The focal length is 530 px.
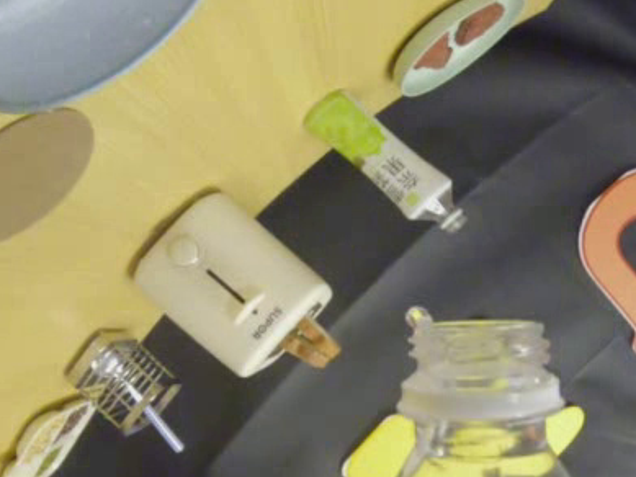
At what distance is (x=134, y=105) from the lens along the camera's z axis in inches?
15.69

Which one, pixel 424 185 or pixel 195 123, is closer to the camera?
pixel 195 123

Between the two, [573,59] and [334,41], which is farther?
[573,59]

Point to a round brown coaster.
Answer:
(18, 173)

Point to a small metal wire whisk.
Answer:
(126,383)

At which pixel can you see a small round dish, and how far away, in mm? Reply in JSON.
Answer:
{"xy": [460, 40], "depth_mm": 669}

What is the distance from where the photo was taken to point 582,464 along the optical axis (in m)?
0.735

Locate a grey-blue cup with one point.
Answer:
(87,5)

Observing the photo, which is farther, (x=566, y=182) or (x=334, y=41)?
(x=566, y=182)

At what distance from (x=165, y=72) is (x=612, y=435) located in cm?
89.7

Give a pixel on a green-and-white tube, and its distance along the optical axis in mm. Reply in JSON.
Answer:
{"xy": [381, 157], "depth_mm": 574}

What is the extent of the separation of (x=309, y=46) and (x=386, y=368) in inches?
21.06

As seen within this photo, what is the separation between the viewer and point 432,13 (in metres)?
0.582

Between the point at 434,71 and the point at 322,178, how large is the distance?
0.239 meters

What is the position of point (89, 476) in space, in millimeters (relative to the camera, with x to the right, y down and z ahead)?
(-428, 403, 758)

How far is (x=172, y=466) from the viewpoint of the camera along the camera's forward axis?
29.82 inches

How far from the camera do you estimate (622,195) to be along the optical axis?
0.772 meters

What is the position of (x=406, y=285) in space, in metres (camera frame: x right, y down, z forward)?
(0.131, 0.080, 0.773)

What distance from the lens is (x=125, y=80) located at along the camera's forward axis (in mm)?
359

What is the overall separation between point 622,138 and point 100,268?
796 millimetres

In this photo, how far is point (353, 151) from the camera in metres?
0.588

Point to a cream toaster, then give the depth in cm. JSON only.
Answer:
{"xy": [232, 285], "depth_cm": 50.7}

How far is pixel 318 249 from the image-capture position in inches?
30.85
